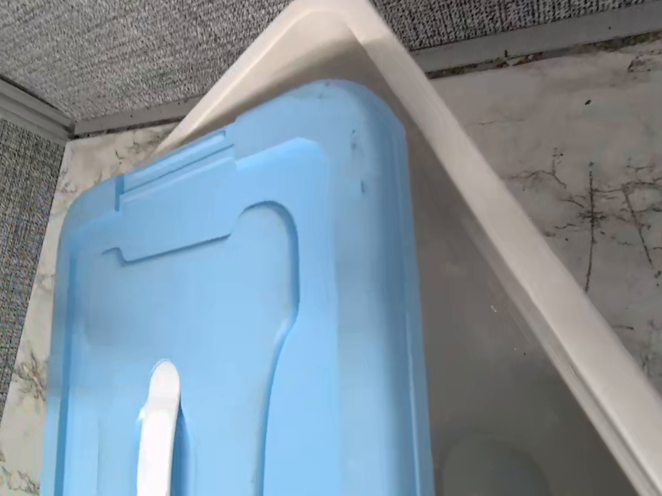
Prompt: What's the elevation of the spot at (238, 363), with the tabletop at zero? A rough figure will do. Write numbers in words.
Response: Eighteen centimetres

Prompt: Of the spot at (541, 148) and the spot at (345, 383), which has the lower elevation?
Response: The spot at (541, 148)

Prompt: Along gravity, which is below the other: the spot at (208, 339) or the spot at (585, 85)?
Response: The spot at (585, 85)

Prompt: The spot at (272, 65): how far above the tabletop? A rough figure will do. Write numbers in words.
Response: Sixteen centimetres

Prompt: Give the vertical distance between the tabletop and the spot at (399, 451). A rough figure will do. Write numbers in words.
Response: Nineteen centimetres

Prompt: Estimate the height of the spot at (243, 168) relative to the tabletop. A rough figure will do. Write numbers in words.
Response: Nineteen centimetres

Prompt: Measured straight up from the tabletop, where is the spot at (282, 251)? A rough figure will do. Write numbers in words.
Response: Nineteen centimetres

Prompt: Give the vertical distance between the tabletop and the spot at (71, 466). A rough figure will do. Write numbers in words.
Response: Eighteen centimetres

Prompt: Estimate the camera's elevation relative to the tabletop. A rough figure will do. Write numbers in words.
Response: Thirty-three centimetres

